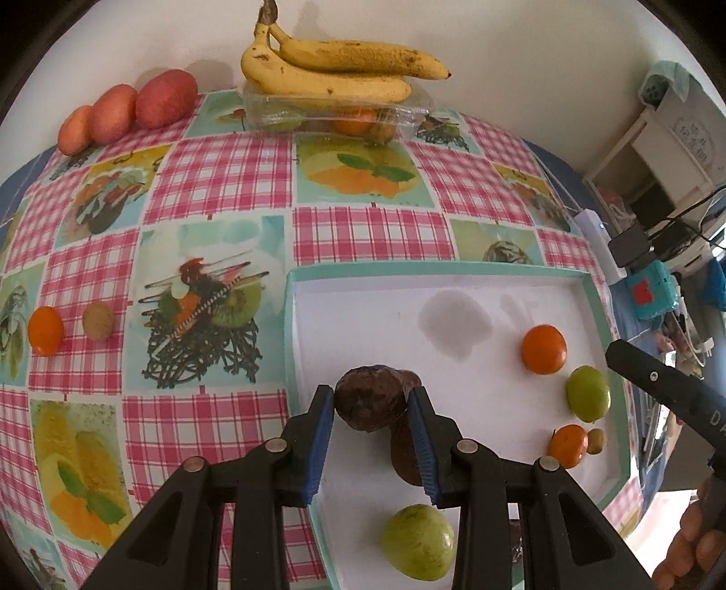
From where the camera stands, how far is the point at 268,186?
18.5 centimetres

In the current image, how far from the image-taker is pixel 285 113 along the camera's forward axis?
0.181 m

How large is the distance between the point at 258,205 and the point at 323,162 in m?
0.074

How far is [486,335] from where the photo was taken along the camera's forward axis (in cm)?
18.9

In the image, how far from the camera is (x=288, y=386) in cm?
12.0

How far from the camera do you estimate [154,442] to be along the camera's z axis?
11.5 centimetres

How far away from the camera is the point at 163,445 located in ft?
0.380

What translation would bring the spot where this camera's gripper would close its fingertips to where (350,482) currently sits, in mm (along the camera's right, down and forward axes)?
(-9, 55, 4)

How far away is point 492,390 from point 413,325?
0.242 feet

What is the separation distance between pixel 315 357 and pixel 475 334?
0.364 ft

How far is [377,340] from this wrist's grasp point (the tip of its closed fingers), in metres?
0.044

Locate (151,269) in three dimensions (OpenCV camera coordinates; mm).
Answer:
(-147, -34, 146)

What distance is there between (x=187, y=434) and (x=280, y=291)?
104 millimetres

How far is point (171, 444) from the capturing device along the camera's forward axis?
118 mm

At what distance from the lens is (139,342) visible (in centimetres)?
13.1

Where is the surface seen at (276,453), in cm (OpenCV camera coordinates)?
(-2.6, 3.9, 7.1)

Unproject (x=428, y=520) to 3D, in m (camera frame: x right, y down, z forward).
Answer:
(0.030, 0.099, 0.109)

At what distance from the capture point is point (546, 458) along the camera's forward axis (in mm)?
63

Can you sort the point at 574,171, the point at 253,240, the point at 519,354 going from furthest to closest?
the point at 574,171 > the point at 519,354 > the point at 253,240

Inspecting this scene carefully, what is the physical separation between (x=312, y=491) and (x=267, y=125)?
275 millimetres

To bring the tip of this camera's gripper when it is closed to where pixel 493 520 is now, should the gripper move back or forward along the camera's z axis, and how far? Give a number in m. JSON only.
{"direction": "back", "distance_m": 0.085}

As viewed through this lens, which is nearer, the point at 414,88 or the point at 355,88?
the point at 355,88

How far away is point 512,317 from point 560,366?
56 mm

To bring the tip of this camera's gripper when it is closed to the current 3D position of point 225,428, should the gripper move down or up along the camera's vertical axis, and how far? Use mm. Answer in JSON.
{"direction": "down", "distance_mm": 25}

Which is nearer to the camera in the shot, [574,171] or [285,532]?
[285,532]

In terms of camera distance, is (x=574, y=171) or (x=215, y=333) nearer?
(x=215, y=333)

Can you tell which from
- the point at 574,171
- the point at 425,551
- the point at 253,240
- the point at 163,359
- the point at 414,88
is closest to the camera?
the point at 425,551
